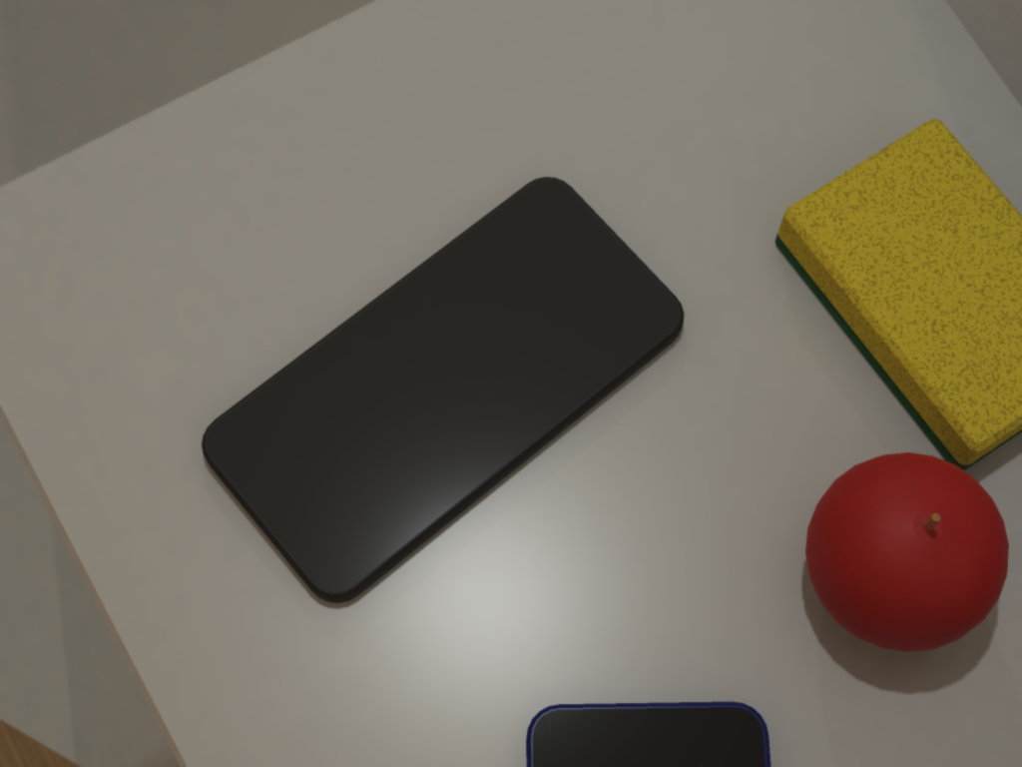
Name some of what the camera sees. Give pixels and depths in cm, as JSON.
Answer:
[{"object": "phone", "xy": [441, 387], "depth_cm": 56.2}]

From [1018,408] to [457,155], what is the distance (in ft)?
0.700

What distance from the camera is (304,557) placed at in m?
0.541

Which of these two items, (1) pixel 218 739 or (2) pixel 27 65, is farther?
(2) pixel 27 65

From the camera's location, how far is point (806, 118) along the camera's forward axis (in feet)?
1.996

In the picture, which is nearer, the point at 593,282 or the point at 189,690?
the point at 189,690

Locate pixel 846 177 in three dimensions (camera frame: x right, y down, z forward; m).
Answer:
(0.115, -0.070, 0.572)

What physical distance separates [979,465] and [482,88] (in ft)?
0.726

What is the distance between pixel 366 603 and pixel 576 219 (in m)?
0.152

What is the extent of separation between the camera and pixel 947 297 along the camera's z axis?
55.7 cm

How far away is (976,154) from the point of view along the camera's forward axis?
0.604m

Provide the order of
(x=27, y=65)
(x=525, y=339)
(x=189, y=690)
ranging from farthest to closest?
(x=27, y=65) > (x=525, y=339) > (x=189, y=690)

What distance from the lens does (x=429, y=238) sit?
0.591m

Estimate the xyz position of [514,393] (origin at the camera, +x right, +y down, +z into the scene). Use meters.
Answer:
(0.001, 0.004, 0.561)

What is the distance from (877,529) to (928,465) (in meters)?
0.029

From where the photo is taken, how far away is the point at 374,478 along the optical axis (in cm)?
55.1

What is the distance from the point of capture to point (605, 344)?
568 millimetres

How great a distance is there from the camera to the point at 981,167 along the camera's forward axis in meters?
0.602
